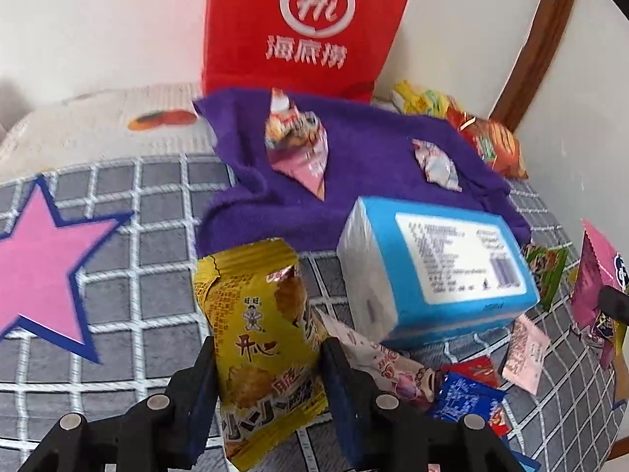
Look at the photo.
Should I advise someone starting from the yellow snack packet at pixel (x=262, y=325) to search to the left in the image for the small silver packet at pixel (x=436, y=164)?

no

If the photo is rotated 90 degrees clockwise, which ends up farther right: the blue tissue pack or the small silver packet at pixel (x=436, y=164)?

the small silver packet

If the blue tissue pack were spun around to face directly toward the yellow snack packet at pixel (x=262, y=325), which side of the picture would it be facing, right or left?

left

If a vertical line is drawn on the image halfway between the blue tissue pack and the pink triangular snack, is the pink triangular snack to its left or right?

left

To focus on the pink triangular snack instead of the blue tissue pack, should a photographer set the lens nearer or farther?

farther

